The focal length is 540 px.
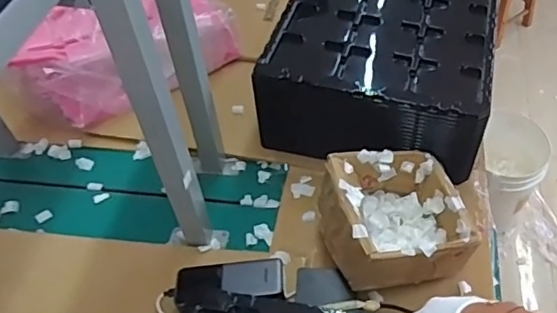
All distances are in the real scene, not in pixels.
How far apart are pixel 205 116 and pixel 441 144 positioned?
1.108 feet

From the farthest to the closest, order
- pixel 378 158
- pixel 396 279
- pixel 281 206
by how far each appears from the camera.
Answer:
pixel 281 206 > pixel 378 158 > pixel 396 279

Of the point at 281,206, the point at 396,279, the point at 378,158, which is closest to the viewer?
the point at 396,279

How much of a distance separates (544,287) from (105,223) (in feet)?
4.29

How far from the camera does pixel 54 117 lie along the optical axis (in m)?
0.99

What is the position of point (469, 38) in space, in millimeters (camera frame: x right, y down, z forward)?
(316, -196, 846)

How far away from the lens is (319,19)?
892 mm

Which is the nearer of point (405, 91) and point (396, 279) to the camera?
point (396, 279)

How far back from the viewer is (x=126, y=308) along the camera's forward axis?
76.5cm

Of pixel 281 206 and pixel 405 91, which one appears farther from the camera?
pixel 281 206

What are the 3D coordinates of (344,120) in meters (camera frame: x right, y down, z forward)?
(0.100, -0.053, 0.783)

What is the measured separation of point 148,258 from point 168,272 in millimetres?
36

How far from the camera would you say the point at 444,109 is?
2.403ft

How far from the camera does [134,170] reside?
36.60 inches

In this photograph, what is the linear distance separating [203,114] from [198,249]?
0.19 metres

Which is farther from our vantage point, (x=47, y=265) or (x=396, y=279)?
(x=47, y=265)

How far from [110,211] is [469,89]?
572 mm

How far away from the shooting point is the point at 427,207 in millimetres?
762

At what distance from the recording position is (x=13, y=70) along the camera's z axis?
960 millimetres

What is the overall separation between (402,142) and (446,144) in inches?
2.47

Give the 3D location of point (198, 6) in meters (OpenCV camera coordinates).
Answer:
(-0.140, -0.283, 1.075)

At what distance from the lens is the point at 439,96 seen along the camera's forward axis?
75.2 cm

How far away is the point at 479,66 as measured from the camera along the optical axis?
0.79 m
